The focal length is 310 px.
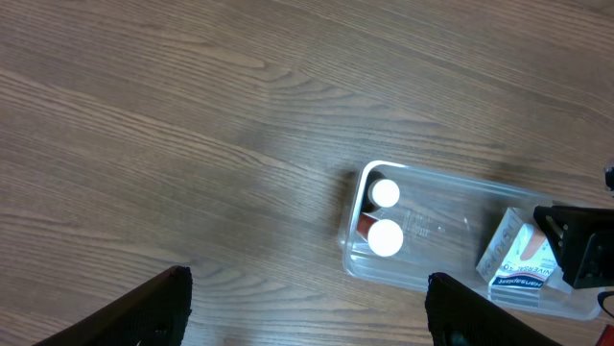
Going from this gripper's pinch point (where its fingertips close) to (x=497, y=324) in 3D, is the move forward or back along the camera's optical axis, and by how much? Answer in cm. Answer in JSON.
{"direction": "back", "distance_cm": 3.2}

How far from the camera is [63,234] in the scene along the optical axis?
15.56 inches

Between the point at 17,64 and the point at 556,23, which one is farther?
the point at 556,23

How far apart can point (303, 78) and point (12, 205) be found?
408 millimetres

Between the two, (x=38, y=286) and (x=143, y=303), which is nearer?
(x=143, y=303)

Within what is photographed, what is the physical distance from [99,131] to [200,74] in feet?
0.495

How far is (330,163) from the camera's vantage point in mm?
435

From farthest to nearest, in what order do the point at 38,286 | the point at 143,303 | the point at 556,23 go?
the point at 556,23, the point at 38,286, the point at 143,303

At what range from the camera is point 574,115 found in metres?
0.479

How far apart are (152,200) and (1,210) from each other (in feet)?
0.596

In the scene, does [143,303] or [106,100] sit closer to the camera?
[143,303]

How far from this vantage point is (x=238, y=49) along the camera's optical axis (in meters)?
0.425

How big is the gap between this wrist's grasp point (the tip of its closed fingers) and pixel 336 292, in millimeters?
363

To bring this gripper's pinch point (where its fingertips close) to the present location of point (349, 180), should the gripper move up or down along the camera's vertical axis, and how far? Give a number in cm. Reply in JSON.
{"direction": "up", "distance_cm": 2.5}

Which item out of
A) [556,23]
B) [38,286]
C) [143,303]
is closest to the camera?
[143,303]

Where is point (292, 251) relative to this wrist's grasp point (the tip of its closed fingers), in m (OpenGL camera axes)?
(-0.022, -0.071, -0.331)

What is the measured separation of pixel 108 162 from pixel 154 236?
11.3 cm

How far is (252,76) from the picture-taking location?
0.426 meters

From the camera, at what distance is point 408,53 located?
0.452 meters

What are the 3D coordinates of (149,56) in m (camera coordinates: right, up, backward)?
(-0.213, 0.157, -0.412)

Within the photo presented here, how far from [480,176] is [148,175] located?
0.468 meters

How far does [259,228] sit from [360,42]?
0.297 meters

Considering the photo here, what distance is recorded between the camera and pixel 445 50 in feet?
1.505

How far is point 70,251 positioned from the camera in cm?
39.6

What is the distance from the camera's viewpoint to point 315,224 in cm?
43.1

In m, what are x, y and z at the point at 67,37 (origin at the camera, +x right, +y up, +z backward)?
(-0.315, 0.179, -0.402)

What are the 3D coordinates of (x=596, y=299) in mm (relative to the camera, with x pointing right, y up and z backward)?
(435, -189, -468)
